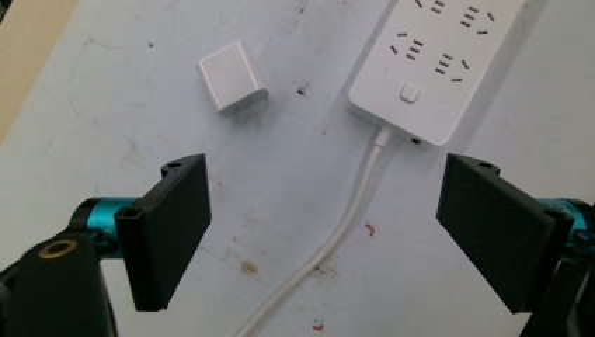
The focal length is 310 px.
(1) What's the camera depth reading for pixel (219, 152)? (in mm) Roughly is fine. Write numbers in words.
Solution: Two hundred seventy-nine millimetres
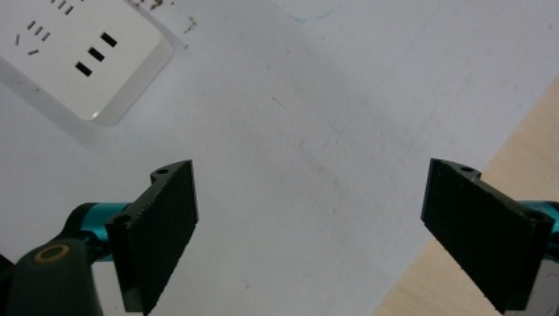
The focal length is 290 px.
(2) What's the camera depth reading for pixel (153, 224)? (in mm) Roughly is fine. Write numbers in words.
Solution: Seventy-four millimetres
